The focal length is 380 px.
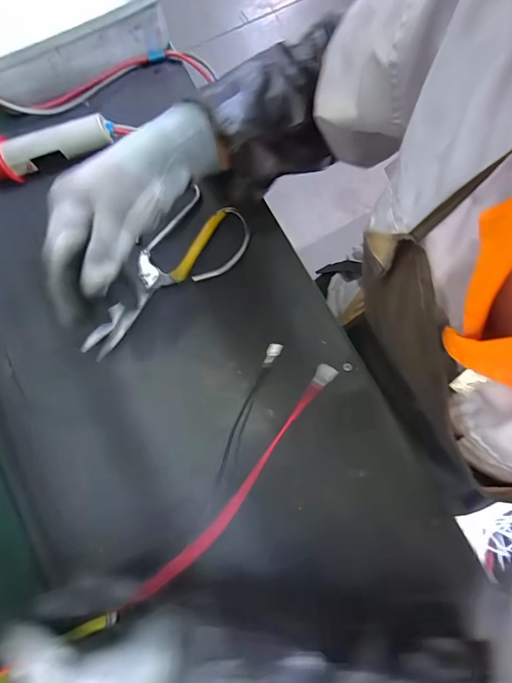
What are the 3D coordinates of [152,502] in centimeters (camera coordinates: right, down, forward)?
(-8.9, 14.2, 35.7)

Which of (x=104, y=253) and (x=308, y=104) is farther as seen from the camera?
(x=308, y=104)

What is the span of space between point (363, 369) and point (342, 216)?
3.086 feet

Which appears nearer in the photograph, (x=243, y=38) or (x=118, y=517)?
(x=118, y=517)

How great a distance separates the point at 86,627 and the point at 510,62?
411mm

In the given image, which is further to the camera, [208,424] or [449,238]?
[208,424]

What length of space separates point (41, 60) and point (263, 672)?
21.83 inches

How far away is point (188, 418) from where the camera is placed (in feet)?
1.240

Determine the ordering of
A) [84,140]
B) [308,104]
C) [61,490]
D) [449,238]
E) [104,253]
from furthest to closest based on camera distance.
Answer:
[84,140], [61,490], [308,104], [104,253], [449,238]

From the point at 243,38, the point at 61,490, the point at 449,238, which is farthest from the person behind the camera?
the point at 243,38

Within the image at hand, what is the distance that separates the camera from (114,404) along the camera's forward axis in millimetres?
382

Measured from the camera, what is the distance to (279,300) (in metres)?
0.399

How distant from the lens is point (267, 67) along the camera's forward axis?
0.993ft

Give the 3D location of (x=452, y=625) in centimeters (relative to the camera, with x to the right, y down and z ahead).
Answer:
(13.2, 18.8, 24.7)

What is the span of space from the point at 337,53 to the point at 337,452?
0.334 meters

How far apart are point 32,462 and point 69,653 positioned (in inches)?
7.03

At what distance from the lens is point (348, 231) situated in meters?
1.211

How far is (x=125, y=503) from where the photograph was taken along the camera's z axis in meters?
0.358

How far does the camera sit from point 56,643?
252 millimetres

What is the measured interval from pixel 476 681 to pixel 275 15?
71.21 inches

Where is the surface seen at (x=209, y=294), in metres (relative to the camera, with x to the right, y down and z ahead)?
(-0.044, -0.050, 0.398)

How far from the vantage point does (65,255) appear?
276 millimetres

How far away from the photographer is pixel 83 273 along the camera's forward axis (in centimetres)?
27.8
